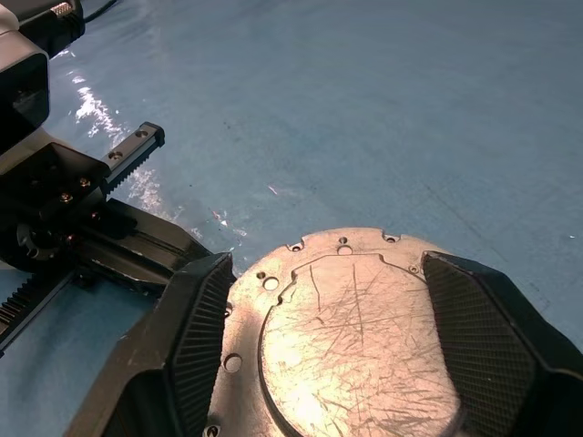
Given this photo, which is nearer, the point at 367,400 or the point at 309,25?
the point at 367,400

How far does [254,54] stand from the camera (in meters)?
0.348

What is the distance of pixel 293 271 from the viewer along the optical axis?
0.370 ft

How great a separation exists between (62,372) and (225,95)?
0.773ft

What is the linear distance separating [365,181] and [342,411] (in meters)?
0.156

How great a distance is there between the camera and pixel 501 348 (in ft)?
0.223

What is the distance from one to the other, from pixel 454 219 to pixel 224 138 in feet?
0.553

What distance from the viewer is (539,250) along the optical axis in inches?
6.67

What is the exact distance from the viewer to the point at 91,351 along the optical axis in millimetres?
171

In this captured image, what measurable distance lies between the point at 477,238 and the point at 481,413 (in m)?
0.123

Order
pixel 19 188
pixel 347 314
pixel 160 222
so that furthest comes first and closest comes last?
pixel 160 222 > pixel 19 188 > pixel 347 314

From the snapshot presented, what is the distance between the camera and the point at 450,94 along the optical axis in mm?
263

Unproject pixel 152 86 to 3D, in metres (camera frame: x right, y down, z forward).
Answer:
(-0.128, -0.127, 0.341)

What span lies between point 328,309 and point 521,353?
48 millimetres

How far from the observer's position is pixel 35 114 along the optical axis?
12.7 centimetres

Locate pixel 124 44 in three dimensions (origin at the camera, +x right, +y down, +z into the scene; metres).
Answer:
(-0.189, -0.204, 0.415)

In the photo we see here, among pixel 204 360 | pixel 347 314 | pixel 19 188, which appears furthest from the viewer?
pixel 19 188

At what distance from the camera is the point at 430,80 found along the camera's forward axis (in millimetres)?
278

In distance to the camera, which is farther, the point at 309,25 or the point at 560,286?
the point at 309,25

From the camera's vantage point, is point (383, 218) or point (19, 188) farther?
point (383, 218)

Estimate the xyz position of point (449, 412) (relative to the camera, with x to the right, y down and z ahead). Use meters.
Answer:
(0.037, 0.044, 0.081)

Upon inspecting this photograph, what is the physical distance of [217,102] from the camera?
30.5cm

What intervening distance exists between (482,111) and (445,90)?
3.5 cm
